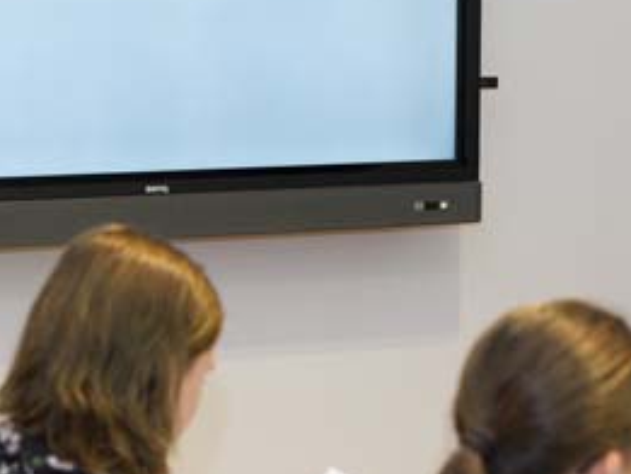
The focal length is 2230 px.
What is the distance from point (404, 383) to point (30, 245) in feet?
2.92

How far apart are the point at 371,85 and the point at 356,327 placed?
1.68ft

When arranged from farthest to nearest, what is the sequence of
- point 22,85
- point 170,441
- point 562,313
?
point 22,85, point 170,441, point 562,313

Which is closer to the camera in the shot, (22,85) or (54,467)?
(54,467)

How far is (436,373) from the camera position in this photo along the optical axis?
15.2ft

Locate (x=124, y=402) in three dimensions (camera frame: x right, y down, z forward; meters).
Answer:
(-0.19, 0.17, 2.30)

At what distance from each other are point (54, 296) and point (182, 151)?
194cm

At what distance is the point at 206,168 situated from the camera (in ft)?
14.1

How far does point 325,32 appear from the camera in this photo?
171 inches

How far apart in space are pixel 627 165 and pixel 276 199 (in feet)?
2.77

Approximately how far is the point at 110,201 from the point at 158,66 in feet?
0.89

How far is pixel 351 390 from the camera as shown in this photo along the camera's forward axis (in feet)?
15.0

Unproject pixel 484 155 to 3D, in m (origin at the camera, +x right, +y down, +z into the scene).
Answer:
(0.35, -0.17, 4.60)

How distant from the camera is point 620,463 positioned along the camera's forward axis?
194cm

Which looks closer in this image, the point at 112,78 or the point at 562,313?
the point at 562,313

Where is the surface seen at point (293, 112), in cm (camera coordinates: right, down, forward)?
(-4, -24, 434)

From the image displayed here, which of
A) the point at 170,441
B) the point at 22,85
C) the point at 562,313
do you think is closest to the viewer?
the point at 562,313

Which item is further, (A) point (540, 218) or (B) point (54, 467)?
(A) point (540, 218)

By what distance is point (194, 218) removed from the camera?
4249 mm

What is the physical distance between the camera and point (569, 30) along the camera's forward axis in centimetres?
463

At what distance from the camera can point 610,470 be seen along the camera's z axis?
1934 millimetres

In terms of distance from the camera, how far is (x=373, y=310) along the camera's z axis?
180 inches

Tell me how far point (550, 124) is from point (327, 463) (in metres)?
0.84
